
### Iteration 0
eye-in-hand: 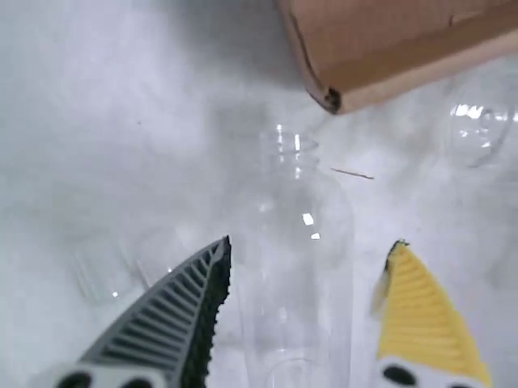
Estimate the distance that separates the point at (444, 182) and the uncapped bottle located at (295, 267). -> 6.7 centimeters.
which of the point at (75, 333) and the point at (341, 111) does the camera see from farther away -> The point at (75, 333).

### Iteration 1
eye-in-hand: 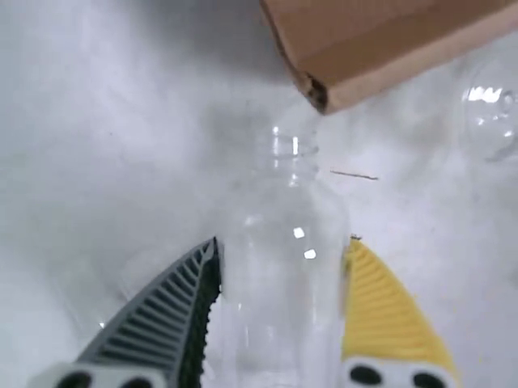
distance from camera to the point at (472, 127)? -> 12.2 centimeters.
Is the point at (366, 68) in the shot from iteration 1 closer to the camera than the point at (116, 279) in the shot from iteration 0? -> Yes.
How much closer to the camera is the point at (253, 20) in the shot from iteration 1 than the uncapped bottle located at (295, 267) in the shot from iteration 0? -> 3.6 centimeters.
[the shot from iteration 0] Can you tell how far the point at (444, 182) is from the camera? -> 14.4 centimeters.
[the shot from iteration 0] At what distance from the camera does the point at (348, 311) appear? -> 15.7 centimeters.
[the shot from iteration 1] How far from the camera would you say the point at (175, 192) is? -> 13.2 centimeters.
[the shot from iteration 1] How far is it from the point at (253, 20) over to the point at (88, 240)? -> 9.8 centimeters.
